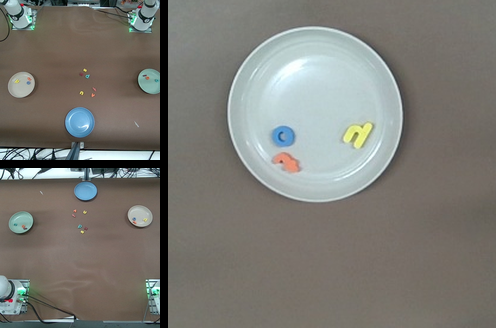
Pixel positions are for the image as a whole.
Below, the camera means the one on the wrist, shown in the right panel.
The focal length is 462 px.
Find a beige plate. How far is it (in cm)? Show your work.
Position in the image: (313, 69)
Opposite edges: (227, 114), (403, 114)
Apparent size = 403 − 227 = 176 px
Real size ≈ 19.9 cm
Distance from the camera = focal length × real size / apparent size = 462 × 19.9 / 176 = 52.2 cm
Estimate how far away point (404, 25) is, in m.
0.51
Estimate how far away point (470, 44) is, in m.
0.51
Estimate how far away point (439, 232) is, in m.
0.57
